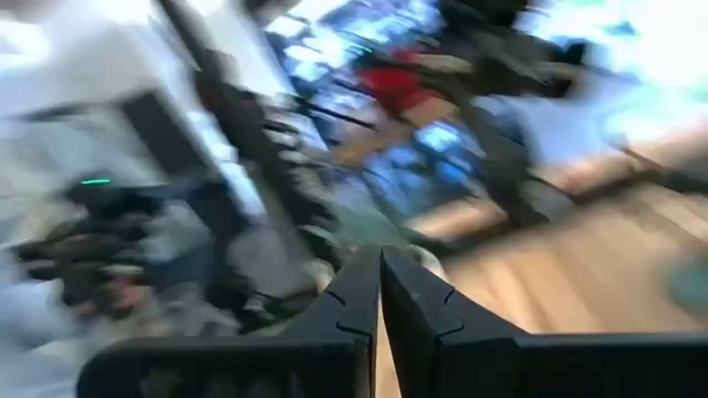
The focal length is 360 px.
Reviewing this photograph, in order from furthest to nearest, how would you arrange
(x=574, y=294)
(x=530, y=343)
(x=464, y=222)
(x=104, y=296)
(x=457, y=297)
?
(x=104, y=296) > (x=464, y=222) > (x=574, y=294) > (x=457, y=297) > (x=530, y=343)

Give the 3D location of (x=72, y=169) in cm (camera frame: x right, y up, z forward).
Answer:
(-122.8, 13.3, 156.7)

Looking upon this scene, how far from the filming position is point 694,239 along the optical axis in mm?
461

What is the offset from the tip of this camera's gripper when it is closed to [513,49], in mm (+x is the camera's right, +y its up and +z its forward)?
(171, 187, 291)

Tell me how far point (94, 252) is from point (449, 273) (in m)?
1.39

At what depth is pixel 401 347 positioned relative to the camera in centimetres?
8.4

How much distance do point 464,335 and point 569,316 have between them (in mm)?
495

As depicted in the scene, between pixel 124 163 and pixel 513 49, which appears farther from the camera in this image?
pixel 124 163

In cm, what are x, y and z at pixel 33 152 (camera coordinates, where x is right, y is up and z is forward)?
(-139.6, 21.1, 156.3)

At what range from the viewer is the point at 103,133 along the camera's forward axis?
156.4 cm

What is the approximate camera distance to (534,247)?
0.58 m

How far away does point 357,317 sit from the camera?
6.3cm

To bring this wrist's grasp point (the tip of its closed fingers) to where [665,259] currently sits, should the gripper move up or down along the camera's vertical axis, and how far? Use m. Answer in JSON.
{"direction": "down", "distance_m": 0.058}

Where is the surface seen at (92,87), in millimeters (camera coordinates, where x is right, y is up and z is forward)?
(-1142, 494, 1568)

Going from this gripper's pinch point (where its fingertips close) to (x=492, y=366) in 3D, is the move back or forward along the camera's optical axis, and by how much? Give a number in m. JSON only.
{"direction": "back", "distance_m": 0.065}

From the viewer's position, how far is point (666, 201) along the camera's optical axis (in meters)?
0.53

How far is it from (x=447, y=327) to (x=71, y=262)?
173.9 cm

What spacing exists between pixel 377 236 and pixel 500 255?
8.22 inches

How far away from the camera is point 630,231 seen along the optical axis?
51.8 centimetres

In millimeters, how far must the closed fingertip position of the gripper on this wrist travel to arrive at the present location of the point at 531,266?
524

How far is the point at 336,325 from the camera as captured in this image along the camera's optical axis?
0.198ft

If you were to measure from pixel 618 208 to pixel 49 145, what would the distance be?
203.1cm

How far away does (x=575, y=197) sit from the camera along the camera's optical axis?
2.062 feet

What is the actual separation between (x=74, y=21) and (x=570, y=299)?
202.7cm

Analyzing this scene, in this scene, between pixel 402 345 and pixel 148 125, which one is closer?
pixel 402 345

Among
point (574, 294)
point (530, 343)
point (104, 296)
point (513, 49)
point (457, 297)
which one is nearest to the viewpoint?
point (530, 343)
